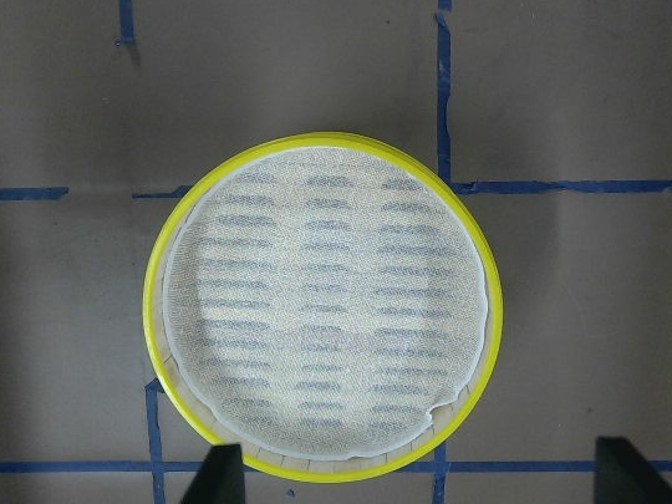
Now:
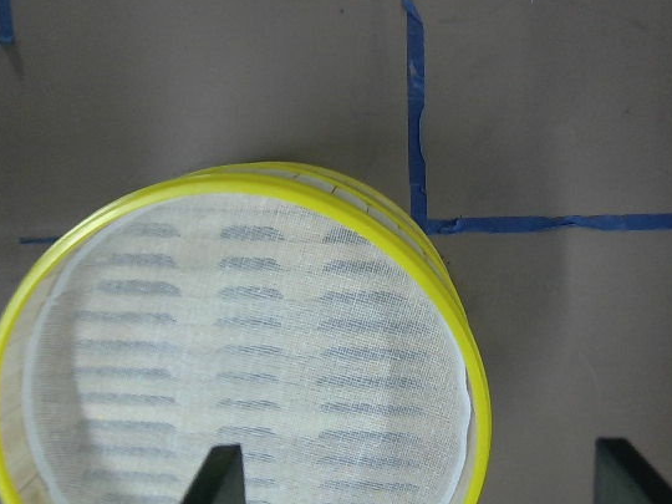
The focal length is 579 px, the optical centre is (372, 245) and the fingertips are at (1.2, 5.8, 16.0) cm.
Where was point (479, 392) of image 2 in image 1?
[495, 296]
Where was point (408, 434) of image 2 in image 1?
[441, 332]
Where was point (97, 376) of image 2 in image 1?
[214, 286]
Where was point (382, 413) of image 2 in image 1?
[422, 316]
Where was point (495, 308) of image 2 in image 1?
[503, 252]
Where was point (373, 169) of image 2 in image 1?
[410, 143]
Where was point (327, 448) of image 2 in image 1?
[381, 342]
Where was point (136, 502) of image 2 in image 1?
[238, 382]
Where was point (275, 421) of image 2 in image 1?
[344, 320]
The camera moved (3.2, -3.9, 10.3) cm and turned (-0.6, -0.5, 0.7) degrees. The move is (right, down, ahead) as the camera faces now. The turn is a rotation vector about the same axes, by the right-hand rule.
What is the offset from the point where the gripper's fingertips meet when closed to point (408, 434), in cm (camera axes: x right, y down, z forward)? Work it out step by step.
Match in image 1: (441, 332)
Lens distortion: small
With the camera's turn undone = (441, 332) rotated by (0.6, 0.5, -0.7) degrees = (447, 325)
Shift in y = 325 - 434 = -109 px
Pixels from centre = 325 - 245 = 80 px
Depth = (focal length * move down - pixels from centre * move ahead) / shift = (579 * (-3.9) - 80 * 10.3) / (-109) = (-2258.1 - 824) / (-109) = -3082.1 / (-109) = 28.3 cm
Right of the camera = (x - centre x) * depth / focal length = (408 - 372) * 28.3 / 579 = 1.8 cm
Down from the camera = (y - centre y) * depth / focal length = (434 - 245) * 28.3 / 579 = 9.2 cm
Offset = (right, down, depth) - fingertips = (1.8, 9.2, 28.3) - (1.2, 5.8, 16.0) = (0.6, 3.4, 12.3) cm
Between the fingers? no
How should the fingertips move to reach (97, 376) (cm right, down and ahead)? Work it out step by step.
Match in image 1: (214, 286)
Lens distortion: small
With the camera's turn undone = (214, 286) rotated by (0.6, 0.5, -0.7) degrees = (220, 282)
Shift in x = 220 - 97 = 123 px
Pixels from centre = 220 - 372 = -152 px
Depth = (focal length * move right - pixels from centre * move ahead) / shift = (579 * 3.2 - (-152) * 10.3) / 123 = (1852.8 - (-1565.6)) / 123 = 3418.4 / 123 = 27.8 cm
Right of the camera = (x - centre x) * depth / focal length = (97 - 372) * 27.8 / 579 = -13.2 cm
Down from the camera = (y - centre y) * depth / focal length = (376 - 245) * 27.8 / 579 = 6.3 cm
Offset = (right, down, depth) - fingertips = (-13.2, 6.3, 27.8) - (1.2, 5.8, 16.0) = (-14.4, 0.5, 11.8) cm
Between the fingers? no
